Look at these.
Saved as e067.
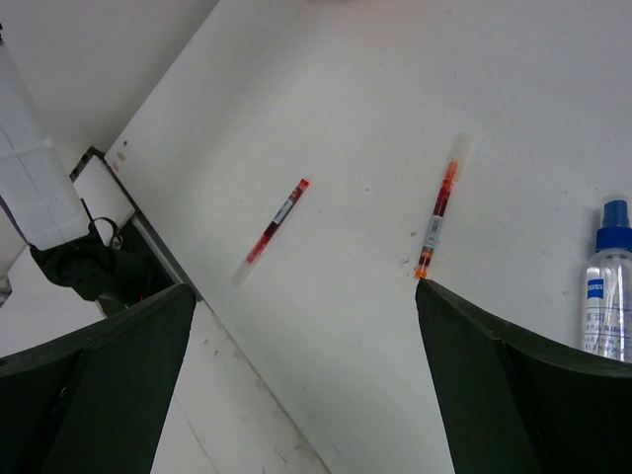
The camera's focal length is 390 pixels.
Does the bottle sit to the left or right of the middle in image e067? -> right
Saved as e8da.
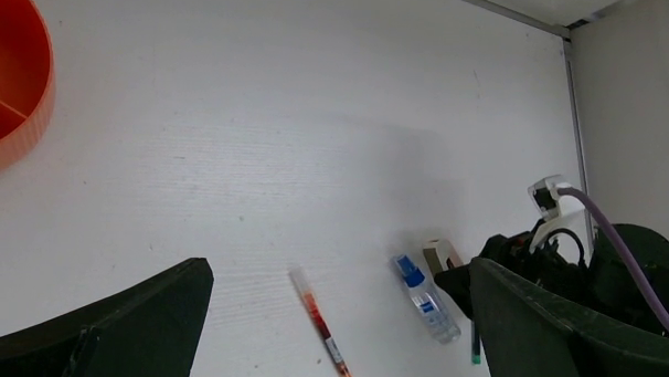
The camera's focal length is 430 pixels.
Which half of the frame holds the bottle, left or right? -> right
